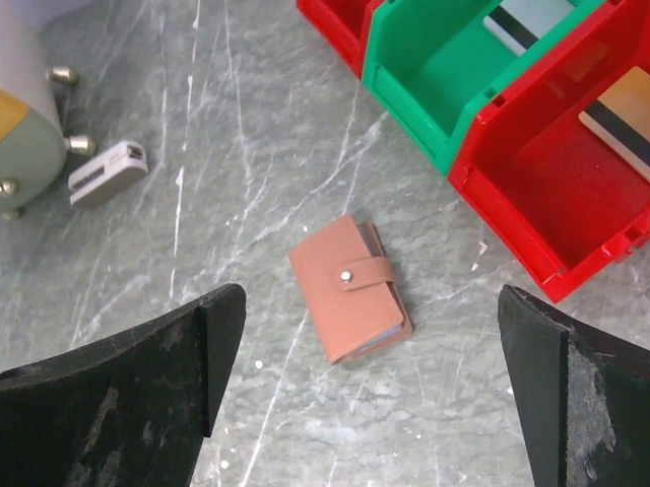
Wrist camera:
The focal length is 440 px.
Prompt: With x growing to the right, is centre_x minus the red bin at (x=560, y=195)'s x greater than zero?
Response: no

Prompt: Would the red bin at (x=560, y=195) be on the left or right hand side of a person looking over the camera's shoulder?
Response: right

